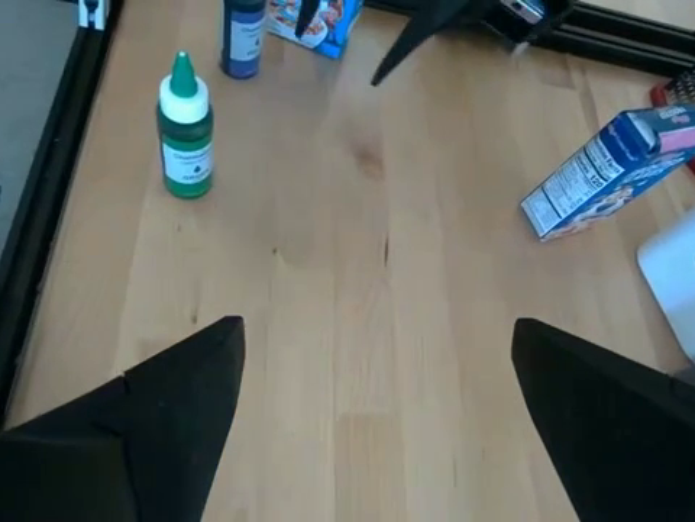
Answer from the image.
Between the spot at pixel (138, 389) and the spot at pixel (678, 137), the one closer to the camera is the spot at pixel (138, 389).
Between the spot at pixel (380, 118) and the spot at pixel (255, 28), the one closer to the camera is the spot at pixel (255, 28).
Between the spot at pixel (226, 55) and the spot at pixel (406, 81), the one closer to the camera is the spot at pixel (226, 55).
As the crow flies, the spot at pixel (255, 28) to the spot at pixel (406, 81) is 6 inches.
